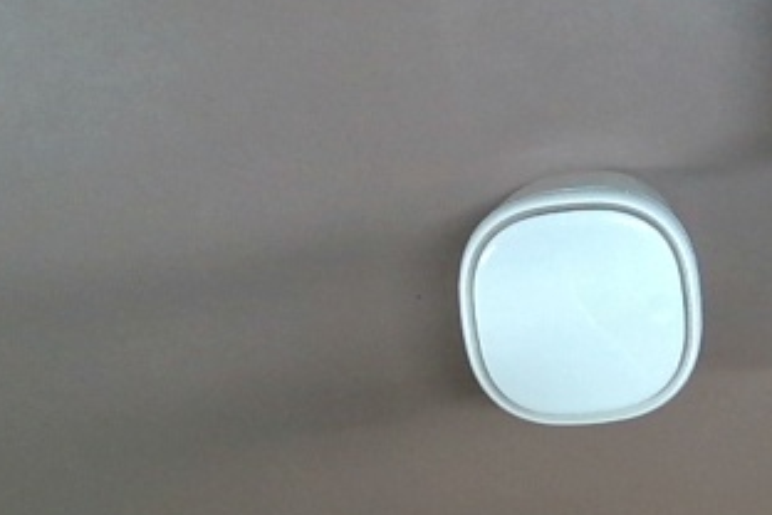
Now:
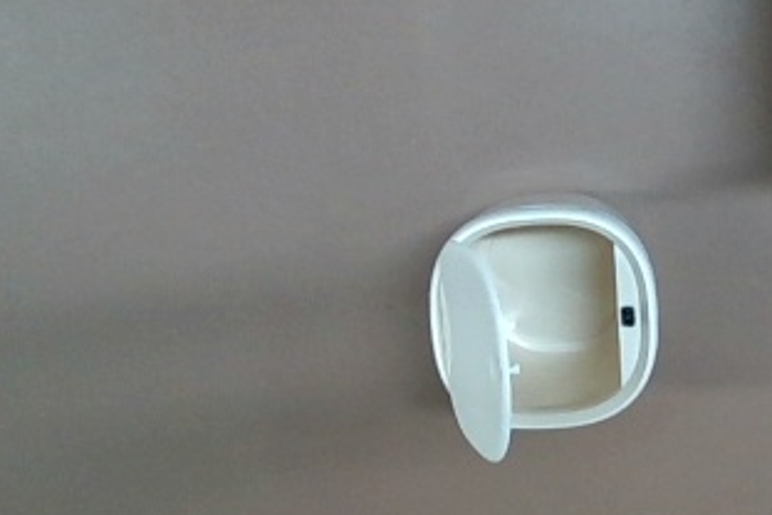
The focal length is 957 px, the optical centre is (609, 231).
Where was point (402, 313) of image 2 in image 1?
[432, 302]
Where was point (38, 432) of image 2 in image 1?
[67, 434]
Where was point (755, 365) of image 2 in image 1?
out of view
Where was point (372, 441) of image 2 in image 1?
[407, 435]
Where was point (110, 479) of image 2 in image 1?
[142, 479]
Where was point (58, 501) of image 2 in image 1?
[91, 503]
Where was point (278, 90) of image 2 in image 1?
[292, 73]
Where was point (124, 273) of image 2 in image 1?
[145, 270]
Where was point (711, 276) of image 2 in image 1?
[755, 253]
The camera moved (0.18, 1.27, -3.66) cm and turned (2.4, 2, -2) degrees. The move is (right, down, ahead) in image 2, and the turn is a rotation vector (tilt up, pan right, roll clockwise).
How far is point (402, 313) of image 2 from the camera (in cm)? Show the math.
Same point in image 1: (432, 302)
Lens distortion: small
With the camera's turn undone = (432, 302) rotated by (-2.4, -2, 2) degrees = (393, 336)
Parallax in y = 336 - 313 = 23 px
Pixels from centre = 336 - 231 = 105 px
Depth = (focal length * move down - pixels from centre * move ahead) / parallax = (957 * 1.27 - 105 * (-3.66)) / 23 = (1215.39 - (-384.3)) / 23 = 1599.69 / 23 = 69.6 cm
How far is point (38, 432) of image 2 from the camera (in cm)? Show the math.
Same point in image 1: (67, 434)
Lens distortion: small
With the camera's turn undone = (67, 434) rotated by (-2.4, -2, 2) degrees = (9, 461)
Parallax in x = 9 - 38 = -29 px
Pixels from centre = 9 - 609 = -600 px
Depth = (focal length * move right - pixels from centre * move ahead) / parallax = (957 * 0.18 - (-600) * (-3.66)) / (-29) = (172.26 - 2196) / (-29) = -2023.74 / (-29) = 69.8 cm
